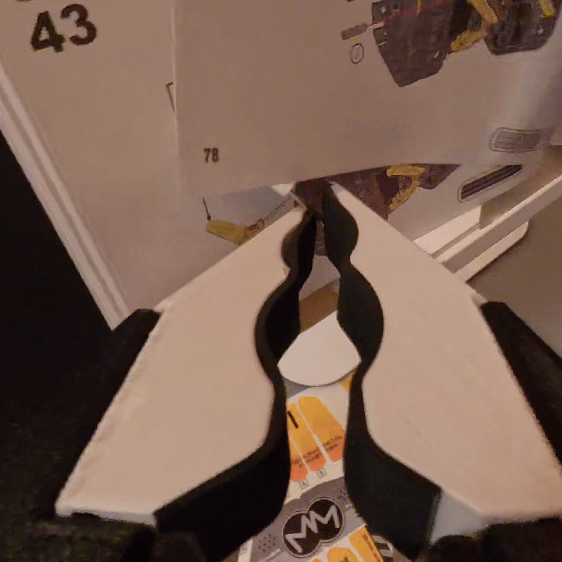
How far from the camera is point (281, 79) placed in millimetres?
135

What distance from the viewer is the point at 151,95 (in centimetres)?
12.5

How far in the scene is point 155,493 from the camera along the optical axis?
68 mm

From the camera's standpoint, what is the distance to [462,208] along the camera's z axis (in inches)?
7.74

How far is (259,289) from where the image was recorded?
101 millimetres

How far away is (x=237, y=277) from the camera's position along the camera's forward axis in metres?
0.105

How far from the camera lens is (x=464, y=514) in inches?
2.50
